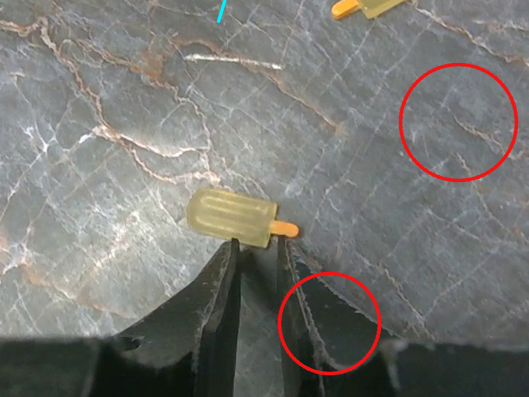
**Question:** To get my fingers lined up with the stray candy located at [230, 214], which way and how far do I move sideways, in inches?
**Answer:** 0.3 inches left

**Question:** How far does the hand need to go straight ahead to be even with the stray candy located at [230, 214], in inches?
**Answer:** about 0.5 inches

